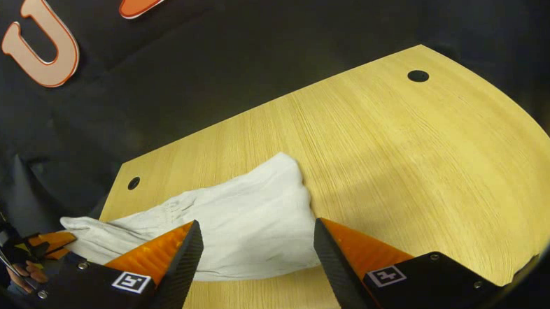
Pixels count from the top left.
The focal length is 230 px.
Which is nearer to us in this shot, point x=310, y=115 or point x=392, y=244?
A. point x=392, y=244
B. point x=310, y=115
A
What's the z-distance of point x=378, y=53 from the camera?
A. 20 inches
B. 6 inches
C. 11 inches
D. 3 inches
A
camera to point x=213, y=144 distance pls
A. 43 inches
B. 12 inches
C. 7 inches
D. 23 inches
D
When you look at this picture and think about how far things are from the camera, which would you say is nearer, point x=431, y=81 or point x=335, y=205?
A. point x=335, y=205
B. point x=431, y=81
A
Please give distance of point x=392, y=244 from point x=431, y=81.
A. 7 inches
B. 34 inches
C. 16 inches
C
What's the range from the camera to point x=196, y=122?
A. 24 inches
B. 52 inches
A
